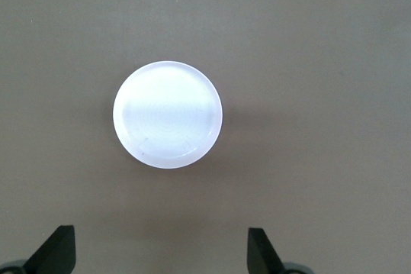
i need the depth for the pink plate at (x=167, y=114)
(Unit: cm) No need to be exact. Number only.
51
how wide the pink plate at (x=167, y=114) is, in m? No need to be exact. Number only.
0.19
